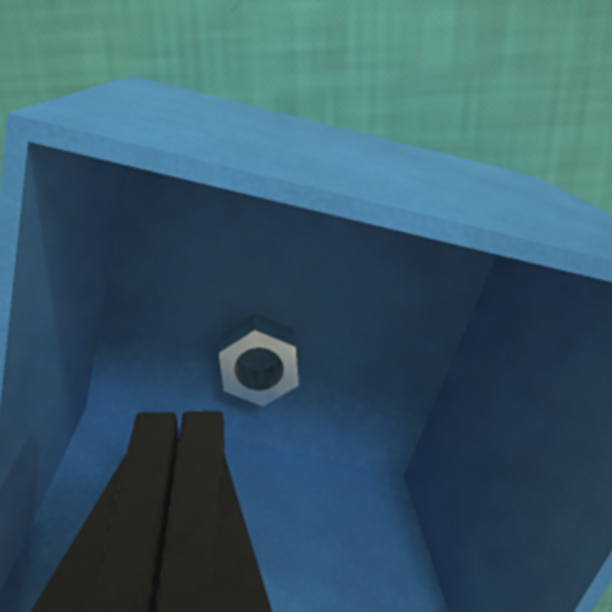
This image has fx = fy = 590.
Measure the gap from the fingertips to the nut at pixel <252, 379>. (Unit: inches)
Approximately 2.5 in.

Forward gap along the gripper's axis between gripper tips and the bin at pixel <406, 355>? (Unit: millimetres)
The bin at pixel <406, 355>: 61 mm.

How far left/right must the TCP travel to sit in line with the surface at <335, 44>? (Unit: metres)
About 0.031 m right.

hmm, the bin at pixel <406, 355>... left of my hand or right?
right

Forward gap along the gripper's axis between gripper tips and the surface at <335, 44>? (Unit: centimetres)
Approximately 6.7 cm.

